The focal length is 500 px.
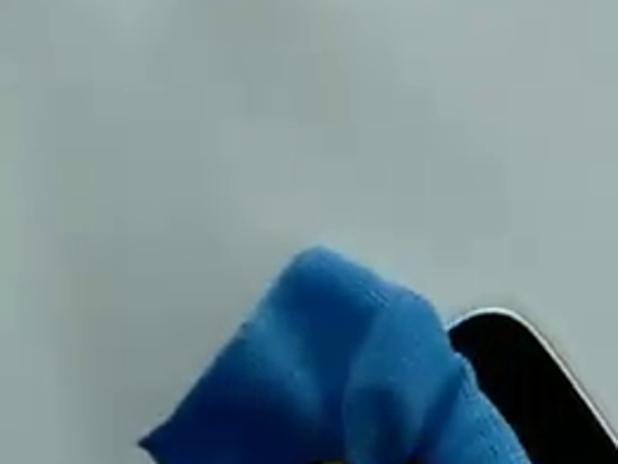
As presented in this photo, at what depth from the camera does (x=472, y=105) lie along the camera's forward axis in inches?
6.96

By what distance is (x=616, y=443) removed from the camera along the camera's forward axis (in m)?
0.117

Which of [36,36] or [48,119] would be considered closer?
[48,119]

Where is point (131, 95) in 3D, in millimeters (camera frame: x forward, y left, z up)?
(197, 76, 57)

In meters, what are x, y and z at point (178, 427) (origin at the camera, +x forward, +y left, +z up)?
(0.116, 0.033, -0.049)

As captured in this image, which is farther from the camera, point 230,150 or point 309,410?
point 230,150

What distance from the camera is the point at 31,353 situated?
15.5 cm

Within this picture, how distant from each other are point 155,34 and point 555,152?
0.180m

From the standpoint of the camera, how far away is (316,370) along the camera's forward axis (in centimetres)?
11.5

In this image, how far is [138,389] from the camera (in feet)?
0.481

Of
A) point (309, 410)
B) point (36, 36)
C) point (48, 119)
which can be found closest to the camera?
point (309, 410)

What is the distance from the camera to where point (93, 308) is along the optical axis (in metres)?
0.160

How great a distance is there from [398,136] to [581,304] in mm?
85

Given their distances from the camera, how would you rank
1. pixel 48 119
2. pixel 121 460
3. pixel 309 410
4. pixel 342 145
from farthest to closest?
pixel 48 119
pixel 342 145
pixel 121 460
pixel 309 410

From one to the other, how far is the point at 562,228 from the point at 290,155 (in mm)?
98

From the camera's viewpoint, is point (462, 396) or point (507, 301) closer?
point (462, 396)

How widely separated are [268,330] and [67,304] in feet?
0.284

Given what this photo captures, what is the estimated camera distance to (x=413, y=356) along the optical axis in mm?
113

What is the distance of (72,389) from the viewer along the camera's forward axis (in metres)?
0.149

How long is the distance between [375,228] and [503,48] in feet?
0.327

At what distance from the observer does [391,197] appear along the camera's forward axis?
0.164 meters

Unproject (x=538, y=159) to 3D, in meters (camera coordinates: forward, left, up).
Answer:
(0.164, -0.082, 0.026)

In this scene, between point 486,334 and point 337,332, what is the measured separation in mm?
49
